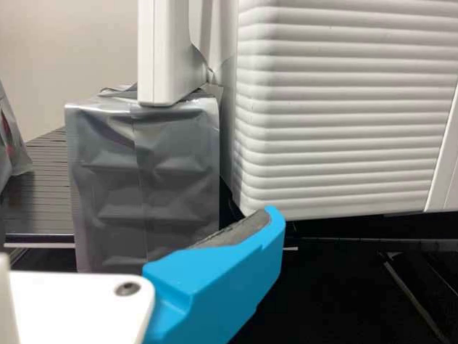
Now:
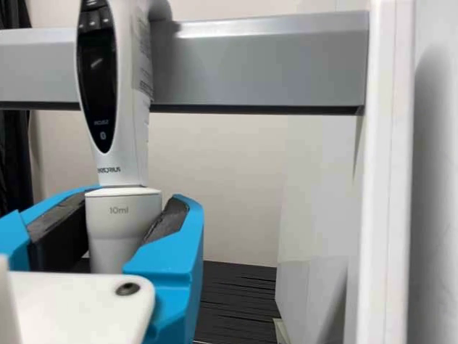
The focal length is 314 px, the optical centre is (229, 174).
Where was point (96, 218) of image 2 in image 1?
out of view
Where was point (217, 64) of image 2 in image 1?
out of view
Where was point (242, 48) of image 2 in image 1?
out of view
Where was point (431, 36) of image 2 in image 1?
out of view
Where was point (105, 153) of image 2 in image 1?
out of view
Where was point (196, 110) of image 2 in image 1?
out of view
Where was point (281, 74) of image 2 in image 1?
out of view
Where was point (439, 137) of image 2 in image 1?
out of view
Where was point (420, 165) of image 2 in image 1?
out of view
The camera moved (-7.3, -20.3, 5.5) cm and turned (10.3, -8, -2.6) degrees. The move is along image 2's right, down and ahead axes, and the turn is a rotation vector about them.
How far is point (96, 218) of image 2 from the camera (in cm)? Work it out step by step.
In image 1: out of view, so can't triangulate
Depth by eye ≈ 10.8 cm
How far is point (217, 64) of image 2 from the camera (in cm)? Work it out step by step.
In image 1: out of view, so can't triangulate
Depth by eye ≈ 17.3 cm
